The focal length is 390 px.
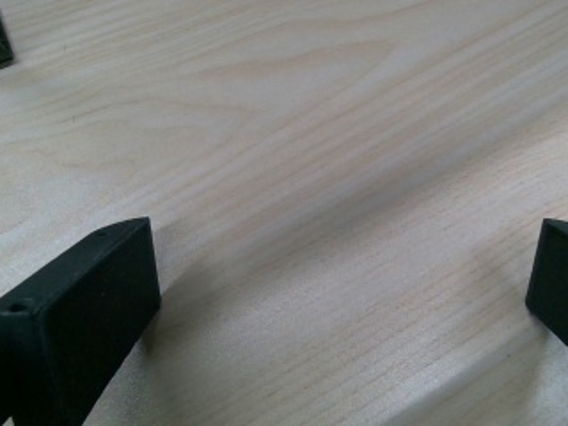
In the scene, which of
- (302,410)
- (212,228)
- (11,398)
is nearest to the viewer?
(11,398)

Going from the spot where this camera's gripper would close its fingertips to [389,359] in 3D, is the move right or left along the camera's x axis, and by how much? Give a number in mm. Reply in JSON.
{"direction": "right", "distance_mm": 24}

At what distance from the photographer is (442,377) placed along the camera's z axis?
0.141 m

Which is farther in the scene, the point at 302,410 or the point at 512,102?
the point at 512,102

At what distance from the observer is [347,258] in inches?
6.48

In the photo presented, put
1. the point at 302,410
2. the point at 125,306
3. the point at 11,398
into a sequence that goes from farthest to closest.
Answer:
1. the point at 302,410
2. the point at 125,306
3. the point at 11,398

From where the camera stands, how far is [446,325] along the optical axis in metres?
0.149

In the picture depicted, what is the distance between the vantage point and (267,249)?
169 mm

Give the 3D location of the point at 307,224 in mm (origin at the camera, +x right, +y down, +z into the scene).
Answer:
(11, 5, 173)

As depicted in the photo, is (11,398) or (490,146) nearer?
(11,398)

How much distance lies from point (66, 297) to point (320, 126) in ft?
0.481

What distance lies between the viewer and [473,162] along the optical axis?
7.24 inches

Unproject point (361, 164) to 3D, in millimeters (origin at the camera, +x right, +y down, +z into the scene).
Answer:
(38, -24, 186)

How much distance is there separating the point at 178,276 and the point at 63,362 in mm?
87

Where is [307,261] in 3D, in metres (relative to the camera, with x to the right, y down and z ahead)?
(0.010, 0.021, 0.165)

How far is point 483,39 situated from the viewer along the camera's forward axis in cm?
22.8

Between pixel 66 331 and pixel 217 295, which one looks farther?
pixel 217 295

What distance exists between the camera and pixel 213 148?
19.4 cm

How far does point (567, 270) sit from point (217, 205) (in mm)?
136

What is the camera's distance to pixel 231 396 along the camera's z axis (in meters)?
0.144

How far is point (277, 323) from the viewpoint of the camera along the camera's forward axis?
0.154 metres

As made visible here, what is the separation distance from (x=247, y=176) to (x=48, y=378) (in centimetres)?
12.3

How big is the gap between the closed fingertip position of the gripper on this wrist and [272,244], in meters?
0.061

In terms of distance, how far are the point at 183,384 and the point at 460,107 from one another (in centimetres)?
18.8

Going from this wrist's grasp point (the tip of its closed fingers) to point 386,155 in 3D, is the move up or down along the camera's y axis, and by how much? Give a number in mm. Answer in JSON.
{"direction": "up", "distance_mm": 36}

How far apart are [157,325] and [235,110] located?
0.369 ft

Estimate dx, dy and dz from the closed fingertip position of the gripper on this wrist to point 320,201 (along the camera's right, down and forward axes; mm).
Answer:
(0, -13, 65)
